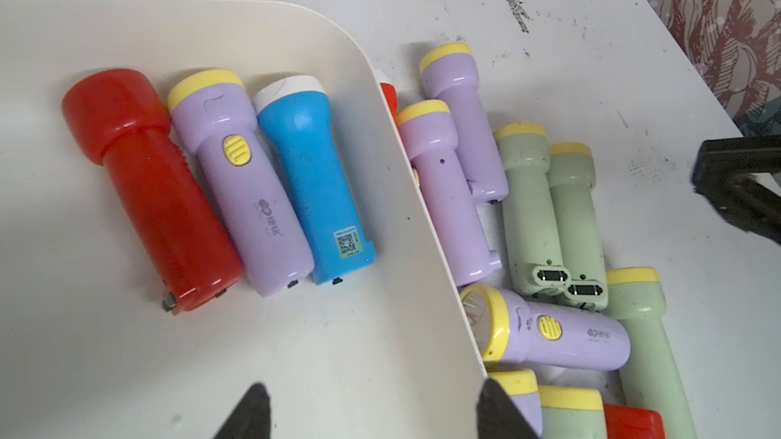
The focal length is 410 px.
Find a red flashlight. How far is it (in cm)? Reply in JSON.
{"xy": [113, 107], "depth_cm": 20.7}
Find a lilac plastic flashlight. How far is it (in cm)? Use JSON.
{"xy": [214, 118], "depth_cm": 22.5}
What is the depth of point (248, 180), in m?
0.220
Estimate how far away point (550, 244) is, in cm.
28.9
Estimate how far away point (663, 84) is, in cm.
51.9
